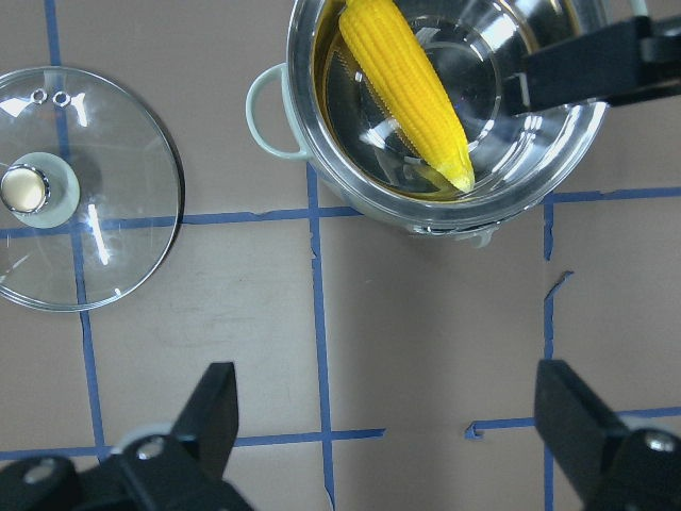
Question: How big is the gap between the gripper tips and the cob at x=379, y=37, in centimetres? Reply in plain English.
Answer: The Euclidean distance from the gripper fingertips to the cob is 32.0 centimeters.

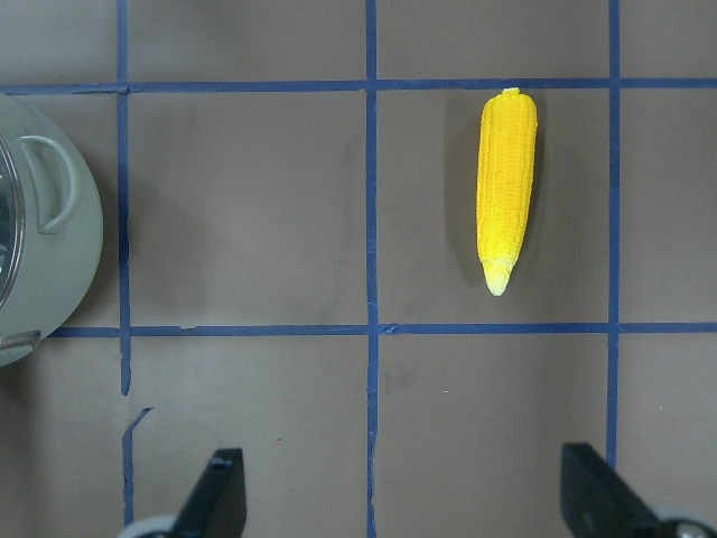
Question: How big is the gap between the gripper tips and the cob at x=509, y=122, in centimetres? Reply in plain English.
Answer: The Euclidean distance from the gripper fingertips to the cob is 37.3 centimeters.

